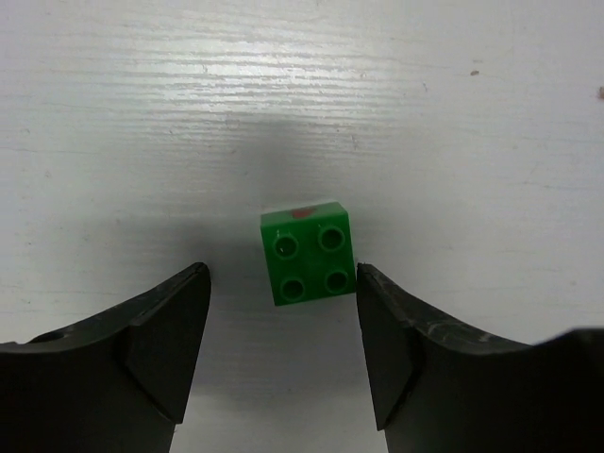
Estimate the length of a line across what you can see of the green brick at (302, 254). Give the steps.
Physical size: about 3.1 cm
Edge pixels: (266, 261), (351, 245)
Size in pixels = sqrt((351 - 266)^2 + (261 - 245)^2) = 86 px
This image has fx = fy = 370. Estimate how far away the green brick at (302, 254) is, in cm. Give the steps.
Depth = focal length * physical size / size in pixels = 370 * 3.1 / 86 = 13.3 cm
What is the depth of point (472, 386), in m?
0.053
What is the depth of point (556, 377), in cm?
4.0
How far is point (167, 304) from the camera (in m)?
0.101
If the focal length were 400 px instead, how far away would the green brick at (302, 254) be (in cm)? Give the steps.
Depth = focal length * physical size / size in pixels = 400 * 3.1 / 86 = 14.4 cm
